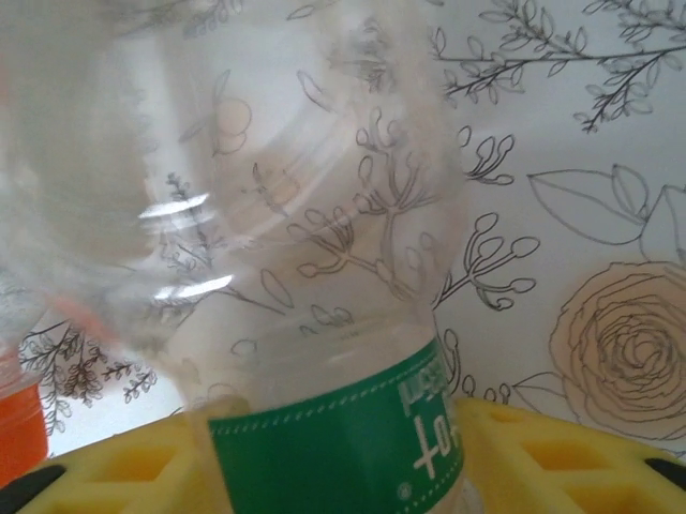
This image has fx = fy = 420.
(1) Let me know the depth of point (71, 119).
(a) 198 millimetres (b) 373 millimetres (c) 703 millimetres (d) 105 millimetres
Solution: (d)
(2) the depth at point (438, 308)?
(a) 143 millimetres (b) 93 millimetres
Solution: (b)
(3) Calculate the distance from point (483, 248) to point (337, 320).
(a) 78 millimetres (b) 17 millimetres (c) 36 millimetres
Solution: (c)
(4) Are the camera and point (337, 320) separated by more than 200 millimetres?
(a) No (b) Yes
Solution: (a)
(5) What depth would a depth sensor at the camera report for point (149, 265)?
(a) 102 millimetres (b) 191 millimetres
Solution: (a)
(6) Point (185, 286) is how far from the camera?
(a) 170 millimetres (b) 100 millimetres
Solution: (b)
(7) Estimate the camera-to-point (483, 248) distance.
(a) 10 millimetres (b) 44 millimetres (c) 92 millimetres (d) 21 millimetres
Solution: (c)
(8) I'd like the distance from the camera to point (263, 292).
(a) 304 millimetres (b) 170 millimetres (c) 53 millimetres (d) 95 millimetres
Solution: (d)
